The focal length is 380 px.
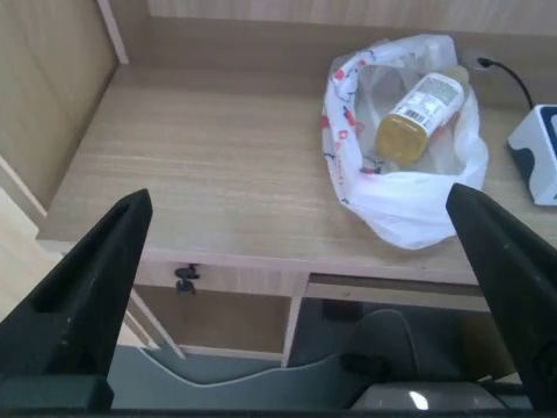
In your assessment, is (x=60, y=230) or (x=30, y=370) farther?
(x=60, y=230)

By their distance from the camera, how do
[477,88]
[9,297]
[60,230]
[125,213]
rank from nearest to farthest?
[125,213] < [60,230] < [477,88] < [9,297]

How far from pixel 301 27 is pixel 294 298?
0.48 m

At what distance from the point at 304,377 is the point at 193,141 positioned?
2.492 ft

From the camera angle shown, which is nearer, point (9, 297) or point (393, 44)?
point (393, 44)

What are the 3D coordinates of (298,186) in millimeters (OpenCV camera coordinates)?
(26, -28, 489)

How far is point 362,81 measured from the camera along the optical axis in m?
0.58

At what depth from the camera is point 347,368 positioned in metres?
1.04

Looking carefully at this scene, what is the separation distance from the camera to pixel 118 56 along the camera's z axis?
0.60 meters

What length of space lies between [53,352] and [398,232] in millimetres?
380

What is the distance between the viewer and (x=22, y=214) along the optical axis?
1.526 ft

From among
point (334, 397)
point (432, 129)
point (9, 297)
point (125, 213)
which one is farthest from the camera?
point (334, 397)

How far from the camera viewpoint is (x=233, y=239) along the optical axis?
44.0 cm

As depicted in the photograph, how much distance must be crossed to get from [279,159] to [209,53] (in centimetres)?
25.9

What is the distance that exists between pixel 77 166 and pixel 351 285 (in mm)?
394

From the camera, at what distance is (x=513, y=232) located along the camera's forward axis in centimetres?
10.7

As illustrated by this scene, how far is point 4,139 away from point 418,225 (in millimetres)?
458

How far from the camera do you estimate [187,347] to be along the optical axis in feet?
3.15

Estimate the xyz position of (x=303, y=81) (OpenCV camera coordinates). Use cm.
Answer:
(3.9, -19.9, 61.0)

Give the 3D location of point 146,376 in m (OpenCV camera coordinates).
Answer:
(-0.354, 0.452, 1.011)

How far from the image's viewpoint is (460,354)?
107.3 cm

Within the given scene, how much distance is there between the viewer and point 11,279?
667 mm

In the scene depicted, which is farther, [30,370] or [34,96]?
[34,96]
